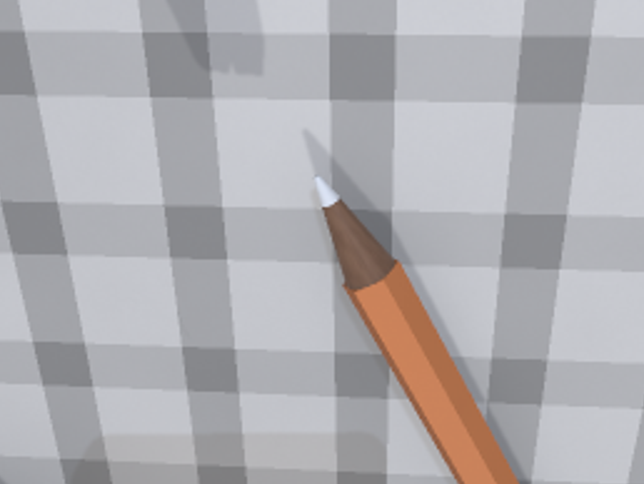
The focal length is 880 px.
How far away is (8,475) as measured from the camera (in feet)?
0.610

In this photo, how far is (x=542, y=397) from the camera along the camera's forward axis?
16.3 cm

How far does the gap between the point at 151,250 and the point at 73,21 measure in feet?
0.132

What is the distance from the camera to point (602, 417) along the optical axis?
6.46 inches

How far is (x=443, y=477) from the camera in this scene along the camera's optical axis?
174mm

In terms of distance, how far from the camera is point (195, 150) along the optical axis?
0.488 ft

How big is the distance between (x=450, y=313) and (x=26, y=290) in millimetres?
78

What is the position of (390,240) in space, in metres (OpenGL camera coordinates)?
(0.012, 0.000, -0.152)

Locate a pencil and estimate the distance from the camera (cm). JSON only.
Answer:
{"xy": [453, 420], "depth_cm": 15.5}

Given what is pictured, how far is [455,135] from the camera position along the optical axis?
14.3cm

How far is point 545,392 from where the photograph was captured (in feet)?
0.535

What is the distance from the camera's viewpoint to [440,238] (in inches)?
5.95

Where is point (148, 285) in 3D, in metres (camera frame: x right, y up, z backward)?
(-0.032, -0.008, -0.161)
